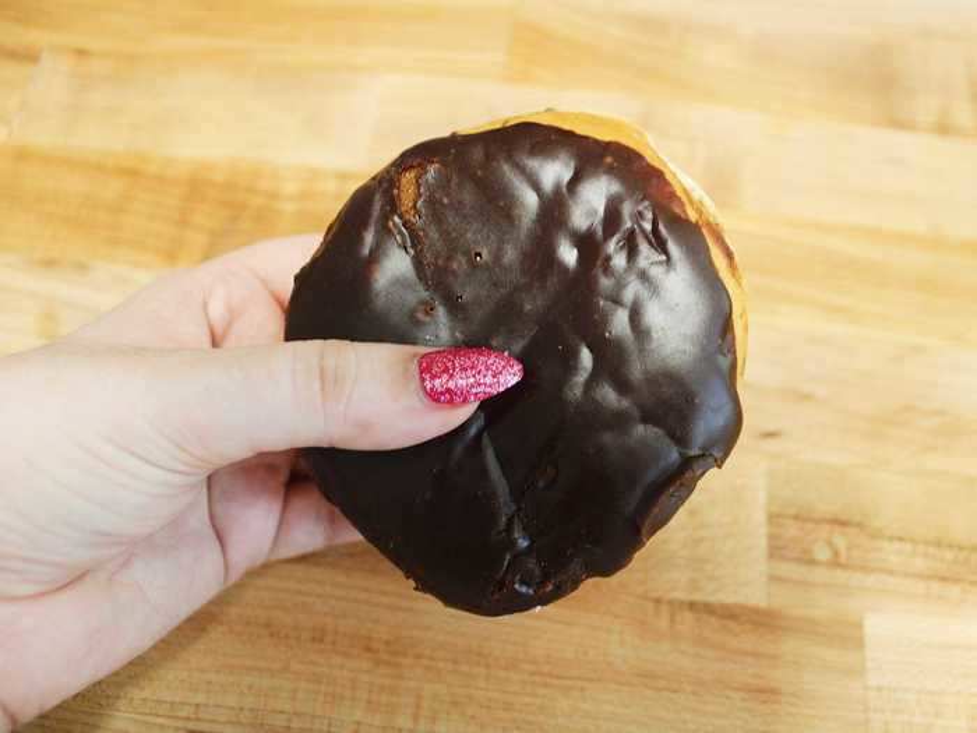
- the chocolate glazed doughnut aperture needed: 0.09m.
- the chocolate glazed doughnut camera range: 0.27m.
